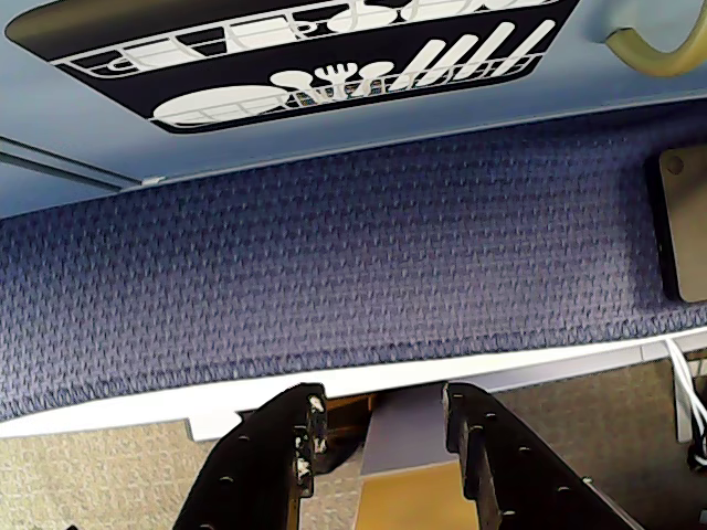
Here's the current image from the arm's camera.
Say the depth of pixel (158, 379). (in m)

0.288 metres

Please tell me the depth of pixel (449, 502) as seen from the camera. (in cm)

29.1 centimetres

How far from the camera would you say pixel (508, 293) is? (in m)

0.282 metres

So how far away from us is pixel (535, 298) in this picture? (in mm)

282 millimetres

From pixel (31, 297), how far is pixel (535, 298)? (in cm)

20.3 centimetres

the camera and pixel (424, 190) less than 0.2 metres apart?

no

